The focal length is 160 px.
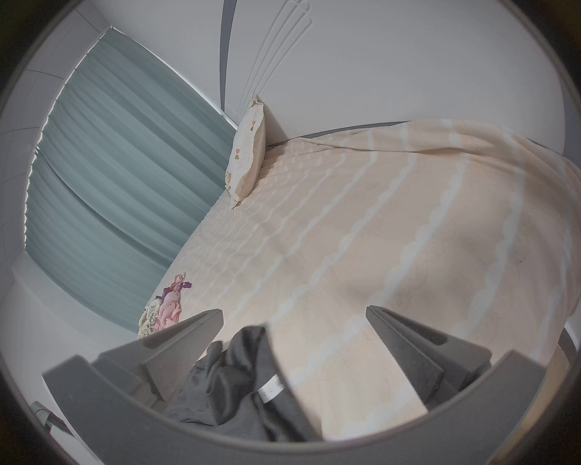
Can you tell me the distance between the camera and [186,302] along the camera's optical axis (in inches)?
17.47

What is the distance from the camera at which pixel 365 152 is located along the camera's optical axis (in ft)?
0.878

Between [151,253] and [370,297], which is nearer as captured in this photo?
[370,297]

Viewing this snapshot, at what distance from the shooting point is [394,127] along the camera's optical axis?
0.657 ft

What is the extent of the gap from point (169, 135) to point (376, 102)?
163.4 centimetres

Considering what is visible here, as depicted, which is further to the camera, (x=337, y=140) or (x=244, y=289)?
(x=337, y=140)

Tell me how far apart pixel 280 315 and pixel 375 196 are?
209 millimetres

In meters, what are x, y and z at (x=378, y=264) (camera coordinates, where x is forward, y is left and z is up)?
(0.149, -0.092, -0.033)

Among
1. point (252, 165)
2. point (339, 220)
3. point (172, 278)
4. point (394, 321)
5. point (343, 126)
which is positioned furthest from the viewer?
point (172, 278)

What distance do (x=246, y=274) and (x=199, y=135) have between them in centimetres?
151.5

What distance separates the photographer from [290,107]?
0.395 meters

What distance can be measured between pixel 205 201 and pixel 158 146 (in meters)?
0.702

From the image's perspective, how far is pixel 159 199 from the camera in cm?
123.7

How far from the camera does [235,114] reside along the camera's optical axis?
0.784 m

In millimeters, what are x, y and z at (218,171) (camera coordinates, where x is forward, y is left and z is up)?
(1403, 702, 598)

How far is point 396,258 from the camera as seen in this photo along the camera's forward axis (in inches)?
5.45

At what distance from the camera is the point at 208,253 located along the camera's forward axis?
0.543m

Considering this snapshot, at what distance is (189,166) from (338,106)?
147.7 centimetres

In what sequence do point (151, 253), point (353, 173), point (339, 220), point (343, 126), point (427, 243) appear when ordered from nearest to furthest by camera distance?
1. point (427, 243)
2. point (339, 220)
3. point (353, 173)
4. point (343, 126)
5. point (151, 253)

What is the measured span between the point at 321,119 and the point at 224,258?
1.492ft

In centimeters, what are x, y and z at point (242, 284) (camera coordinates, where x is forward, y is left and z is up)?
(29.1, 9.3, -10.0)

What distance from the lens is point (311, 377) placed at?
121 mm
